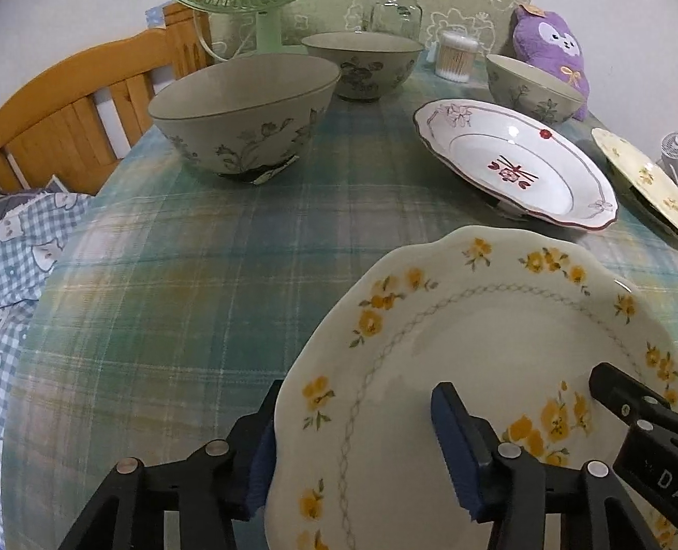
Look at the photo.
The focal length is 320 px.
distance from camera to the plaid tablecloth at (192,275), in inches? approximately 6.6in
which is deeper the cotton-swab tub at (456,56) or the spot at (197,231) the cotton-swab tub at (456,56)
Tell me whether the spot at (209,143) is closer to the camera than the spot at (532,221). yes
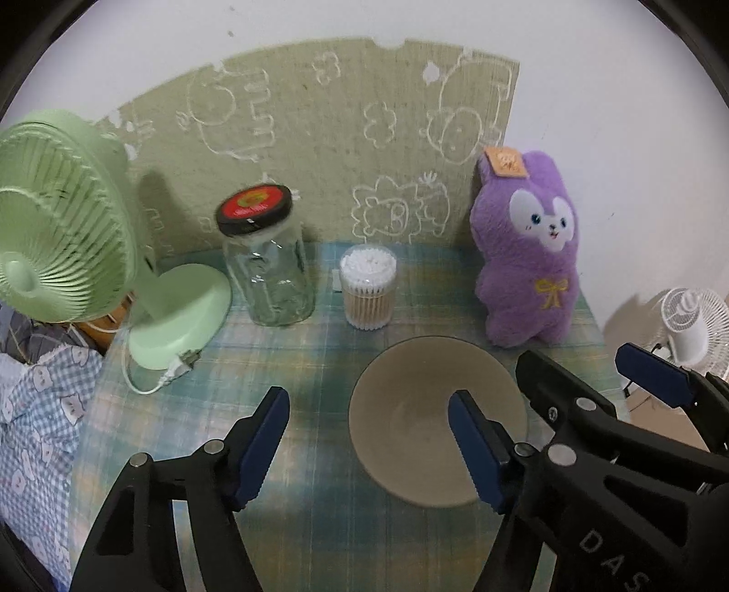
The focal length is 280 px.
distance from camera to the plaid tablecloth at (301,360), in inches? approximately 11.2in
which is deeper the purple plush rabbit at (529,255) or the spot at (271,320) the spot at (271,320)
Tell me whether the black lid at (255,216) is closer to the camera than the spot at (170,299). yes
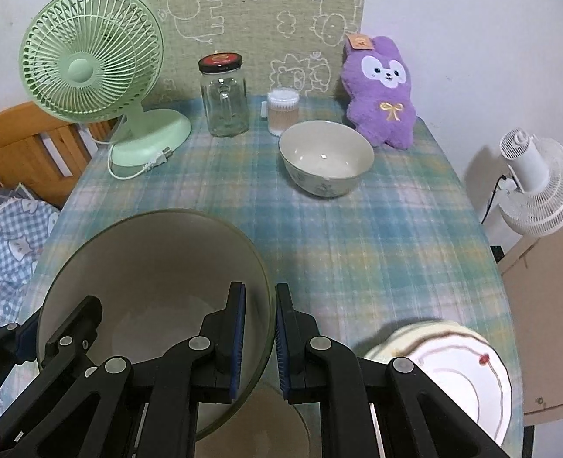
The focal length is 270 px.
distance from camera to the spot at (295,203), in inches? approximately 14.7in
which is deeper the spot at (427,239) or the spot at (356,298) the spot at (427,239)
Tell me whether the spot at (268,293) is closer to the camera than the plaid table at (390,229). yes
